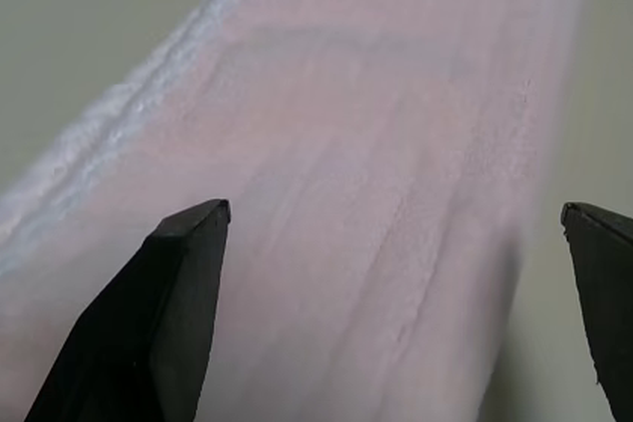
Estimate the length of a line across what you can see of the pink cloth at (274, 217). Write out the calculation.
Real size ≈ 13.2 cm
Endpoints: (130, 80), (476, 411)
Size in the image = sqrt((476 - 130)^2 + (411 - 80)^2) = 479 px
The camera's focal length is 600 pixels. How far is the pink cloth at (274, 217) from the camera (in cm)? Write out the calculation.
Depth = focal length * real size / size in the image = 600 * 13.2 / 479 = 16.5 cm
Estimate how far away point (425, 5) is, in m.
0.203
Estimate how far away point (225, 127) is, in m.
0.170
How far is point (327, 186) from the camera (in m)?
0.164
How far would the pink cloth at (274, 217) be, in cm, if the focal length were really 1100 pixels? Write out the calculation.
Depth = focal length * real size / size in the image = 1100 * 13.2 / 479 = 30.3 cm
